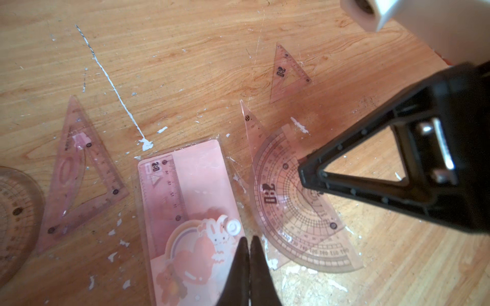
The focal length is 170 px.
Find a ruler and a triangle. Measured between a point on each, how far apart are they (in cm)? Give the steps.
Ruler: pixel (80, 142), depth: about 16.0 cm
Triangle: pixel (286, 86), depth: about 23.8 cm
Offset in the image plane: about 22.4 cm
Depth offset = 23.8 - 16.0 = 7.8 cm
Total distance = sqrt(offset in the image plane^2 + depth offset^2) = sqrt(22.4^2 + 7.8^2) = 23.7 cm
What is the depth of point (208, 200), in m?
0.164
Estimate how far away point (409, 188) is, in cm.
9.9
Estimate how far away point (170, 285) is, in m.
0.136
